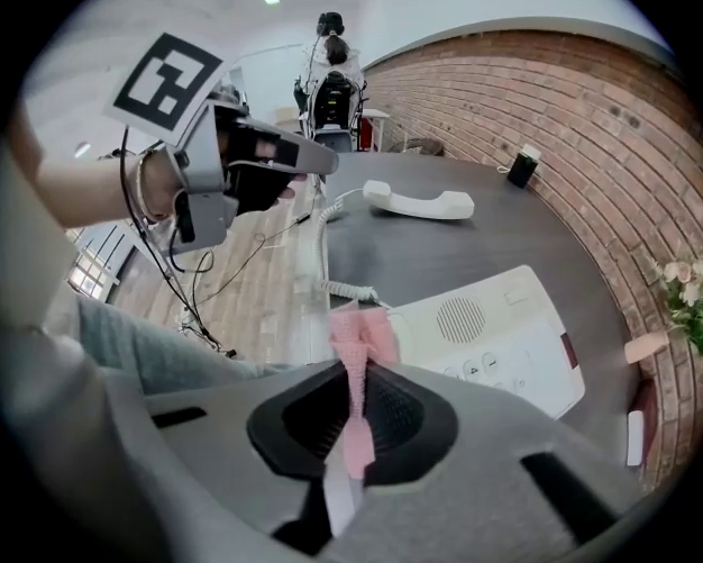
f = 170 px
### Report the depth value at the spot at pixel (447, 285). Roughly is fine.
211 mm.

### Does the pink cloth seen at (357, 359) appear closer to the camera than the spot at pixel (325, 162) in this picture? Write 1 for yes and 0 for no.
1

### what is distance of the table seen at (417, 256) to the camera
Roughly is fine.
237 mm.

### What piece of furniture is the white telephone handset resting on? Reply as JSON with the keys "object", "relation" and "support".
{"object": "white telephone handset", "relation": "on", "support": "dark table"}

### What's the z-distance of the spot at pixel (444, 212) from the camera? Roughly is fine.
262 mm.

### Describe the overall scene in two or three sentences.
A wide-angle view shows a dark table beside a brick wall, with a white corded telephone lying on it and its handset off the base. On the left, an arm extends with a gripper device carrying a black-and-white square marker, and cables hang down toward the wooden floor. In the background there is a person with dark equipment, and flowers are visible at the right edge.

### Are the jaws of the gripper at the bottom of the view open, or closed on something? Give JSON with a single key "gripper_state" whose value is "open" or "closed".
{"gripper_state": "closed"}

